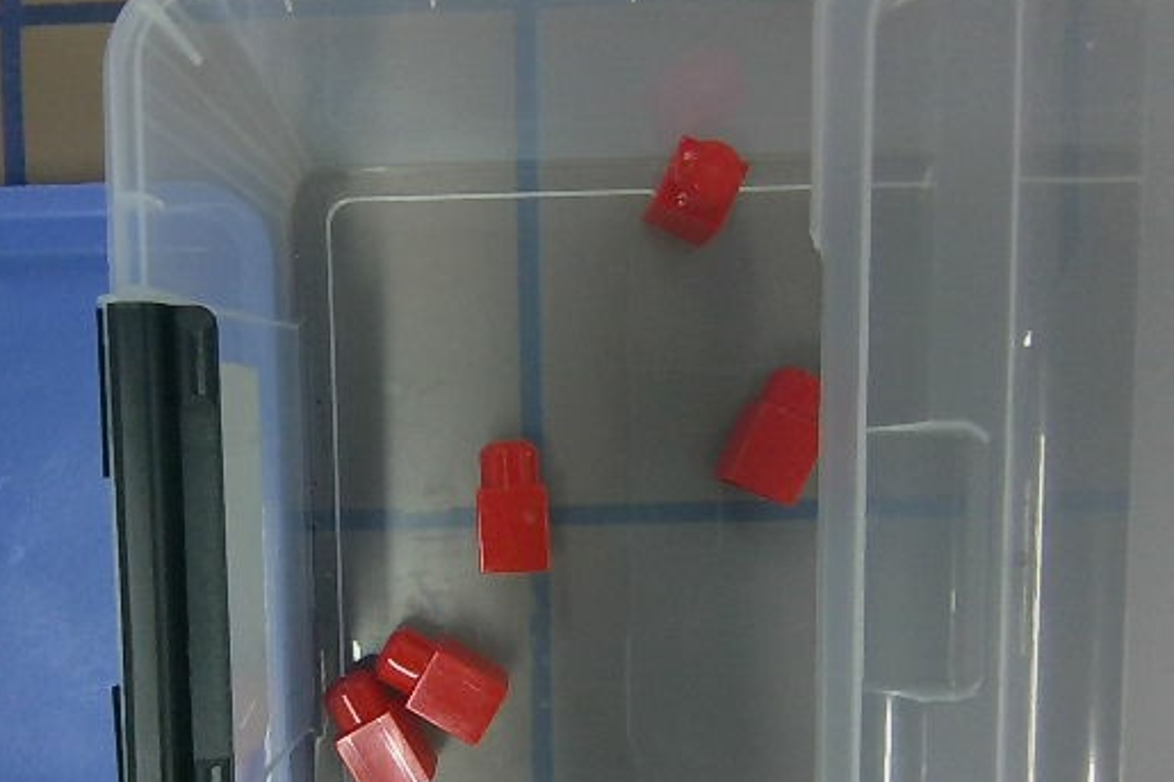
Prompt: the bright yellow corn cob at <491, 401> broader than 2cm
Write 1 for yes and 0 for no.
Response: no bright yellow corn cob in view

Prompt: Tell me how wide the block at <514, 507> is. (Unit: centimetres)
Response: approx. 3.0cm

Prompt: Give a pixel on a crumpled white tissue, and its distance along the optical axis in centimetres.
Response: no crumpled white tissue in this image

